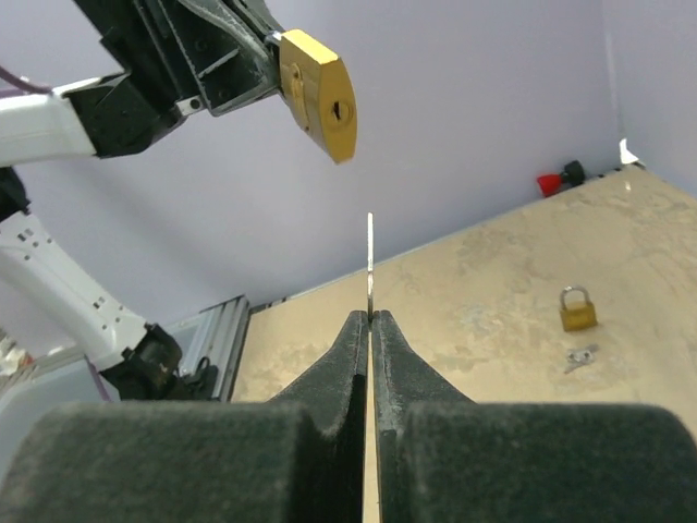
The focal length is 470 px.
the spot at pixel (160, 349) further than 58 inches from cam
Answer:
no
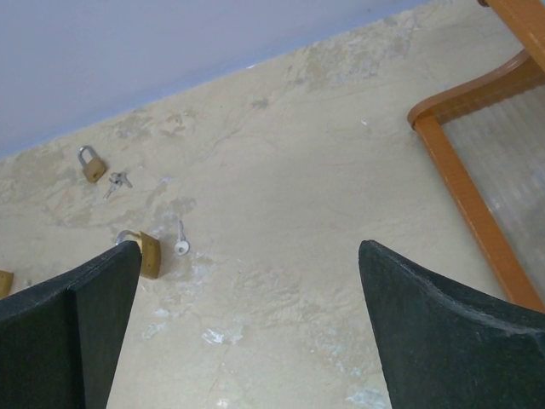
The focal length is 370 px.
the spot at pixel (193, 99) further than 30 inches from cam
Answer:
no
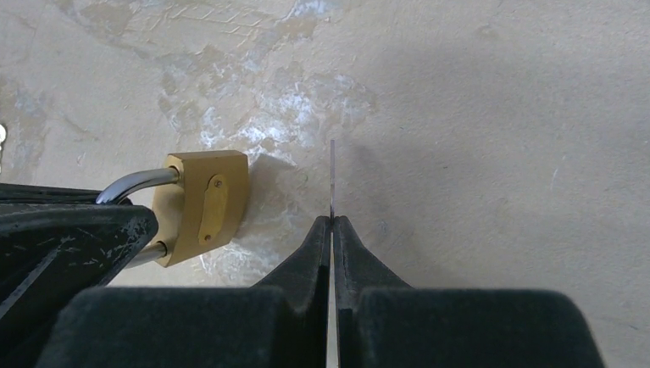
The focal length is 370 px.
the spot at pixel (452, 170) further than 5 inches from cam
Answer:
yes
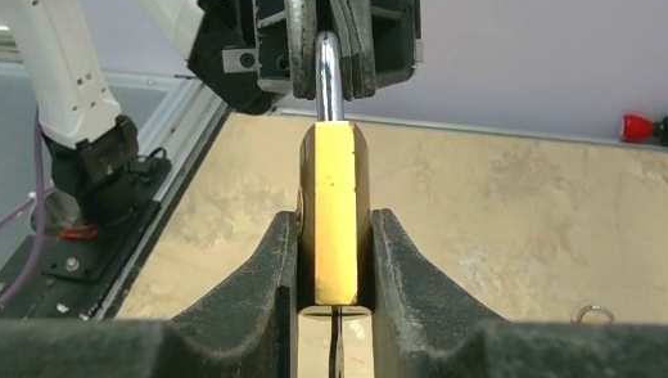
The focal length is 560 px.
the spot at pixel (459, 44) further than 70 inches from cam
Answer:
no
